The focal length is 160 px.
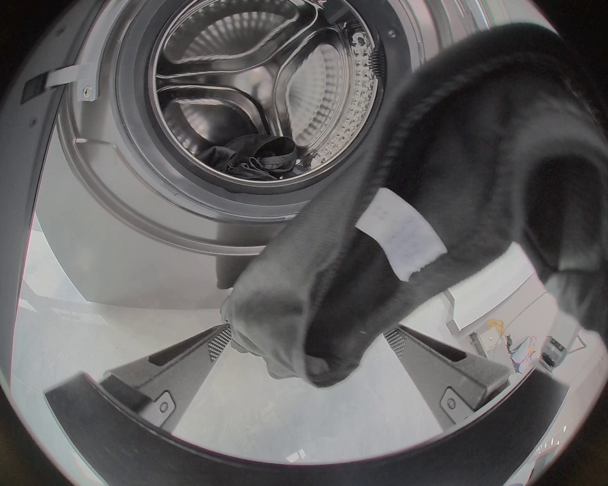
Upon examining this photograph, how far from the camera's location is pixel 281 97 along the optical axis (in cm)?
30.7

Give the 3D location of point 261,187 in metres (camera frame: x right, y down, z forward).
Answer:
(-0.066, -0.087, 0.247)

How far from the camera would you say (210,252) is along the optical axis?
222 millimetres

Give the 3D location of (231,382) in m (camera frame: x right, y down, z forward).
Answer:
(-0.157, 0.303, 0.270)

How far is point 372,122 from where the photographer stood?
21.5 cm

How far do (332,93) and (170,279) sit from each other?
0.569 m

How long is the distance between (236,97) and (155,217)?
1.049 feet

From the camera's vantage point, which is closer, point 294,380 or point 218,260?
point 218,260

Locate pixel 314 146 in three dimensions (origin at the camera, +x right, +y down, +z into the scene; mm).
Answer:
(33, -290, 452)

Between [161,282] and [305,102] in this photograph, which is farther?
[305,102]

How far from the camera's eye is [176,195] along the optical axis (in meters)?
0.145

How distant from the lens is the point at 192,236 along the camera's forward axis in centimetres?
19.9

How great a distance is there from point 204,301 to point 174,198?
10.55 inches

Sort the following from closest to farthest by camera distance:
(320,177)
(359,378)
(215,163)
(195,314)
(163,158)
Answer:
1. (163,158)
2. (215,163)
3. (320,177)
4. (195,314)
5. (359,378)

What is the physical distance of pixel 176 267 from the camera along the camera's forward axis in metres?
0.219

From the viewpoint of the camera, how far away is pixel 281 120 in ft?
1.177

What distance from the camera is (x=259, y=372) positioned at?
1.043 ft

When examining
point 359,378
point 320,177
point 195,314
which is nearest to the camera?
point 320,177

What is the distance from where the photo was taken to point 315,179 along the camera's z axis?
0.268m

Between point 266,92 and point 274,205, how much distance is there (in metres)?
0.302

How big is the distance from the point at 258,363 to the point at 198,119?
605 millimetres

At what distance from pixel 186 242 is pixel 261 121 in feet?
1.105

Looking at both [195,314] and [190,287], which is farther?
[195,314]
